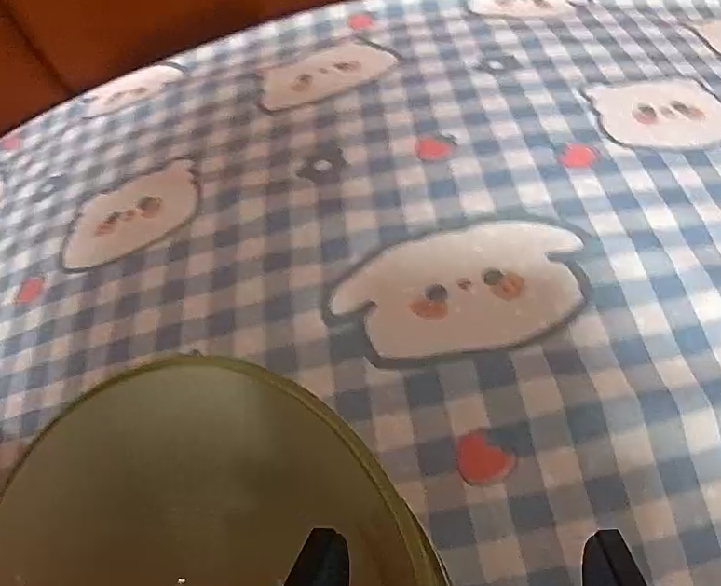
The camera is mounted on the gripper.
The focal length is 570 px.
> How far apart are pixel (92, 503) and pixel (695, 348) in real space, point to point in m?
0.230 metres
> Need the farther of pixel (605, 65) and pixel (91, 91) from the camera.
Pixel (91, 91)
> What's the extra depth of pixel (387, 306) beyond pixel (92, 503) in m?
0.115 metres
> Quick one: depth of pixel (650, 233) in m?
0.252 metres
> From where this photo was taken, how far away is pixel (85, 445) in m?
0.138 metres
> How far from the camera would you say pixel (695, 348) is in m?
0.211 metres
